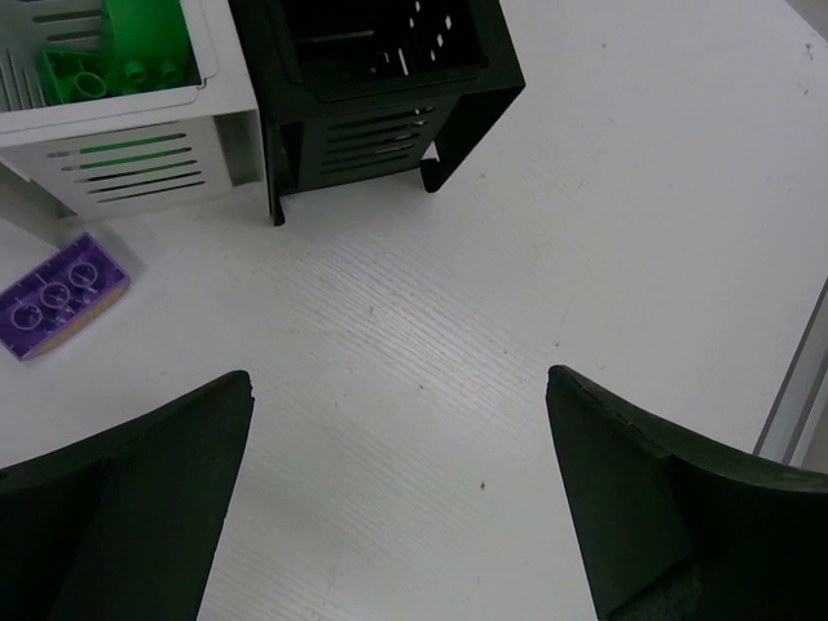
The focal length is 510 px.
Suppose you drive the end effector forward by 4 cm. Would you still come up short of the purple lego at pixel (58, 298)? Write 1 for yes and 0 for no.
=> 1
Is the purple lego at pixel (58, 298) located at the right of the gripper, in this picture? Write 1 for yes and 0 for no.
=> 0
